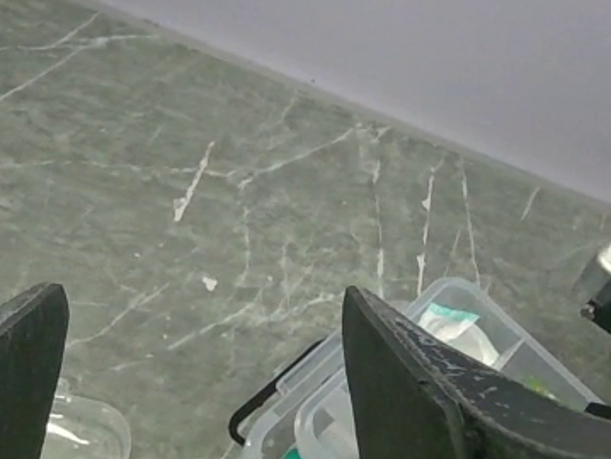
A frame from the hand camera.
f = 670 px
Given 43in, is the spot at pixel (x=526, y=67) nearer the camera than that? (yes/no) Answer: yes
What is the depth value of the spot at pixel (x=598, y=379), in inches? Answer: 24.7in
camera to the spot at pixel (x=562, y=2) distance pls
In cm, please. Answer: 62.1cm
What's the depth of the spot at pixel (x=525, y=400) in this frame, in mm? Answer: 90mm
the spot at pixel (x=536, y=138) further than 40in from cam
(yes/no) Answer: no
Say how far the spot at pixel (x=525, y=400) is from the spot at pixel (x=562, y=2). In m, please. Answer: 0.611m
